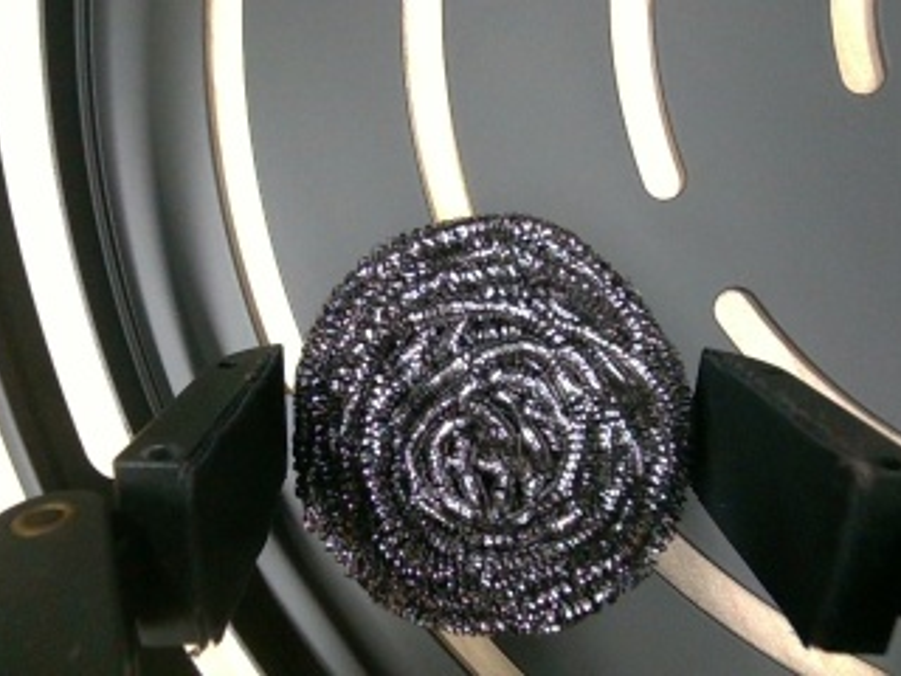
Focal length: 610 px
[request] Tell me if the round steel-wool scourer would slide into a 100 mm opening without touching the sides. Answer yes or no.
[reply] yes
